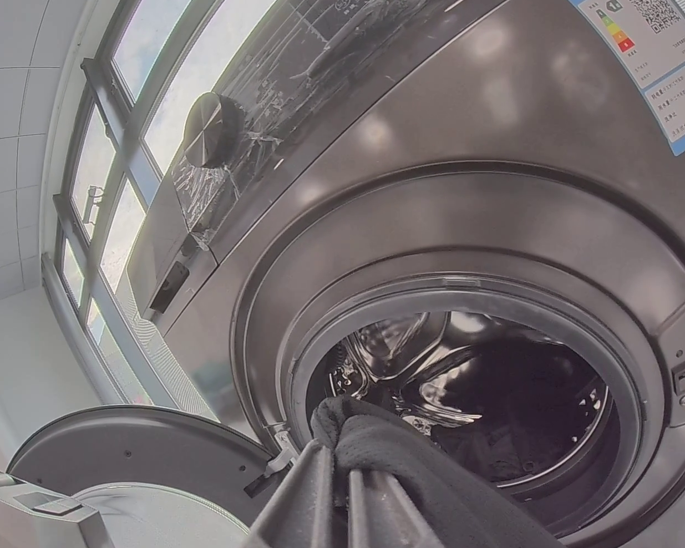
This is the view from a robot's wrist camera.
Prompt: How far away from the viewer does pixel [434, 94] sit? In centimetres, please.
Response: 13.9cm

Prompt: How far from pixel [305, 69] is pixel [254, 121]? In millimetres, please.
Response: 52mm

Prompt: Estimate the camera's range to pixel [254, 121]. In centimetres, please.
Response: 18.4cm

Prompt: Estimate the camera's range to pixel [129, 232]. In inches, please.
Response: 66.7in

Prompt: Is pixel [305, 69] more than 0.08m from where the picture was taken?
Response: yes

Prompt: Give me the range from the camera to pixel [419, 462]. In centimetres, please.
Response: 7.0cm

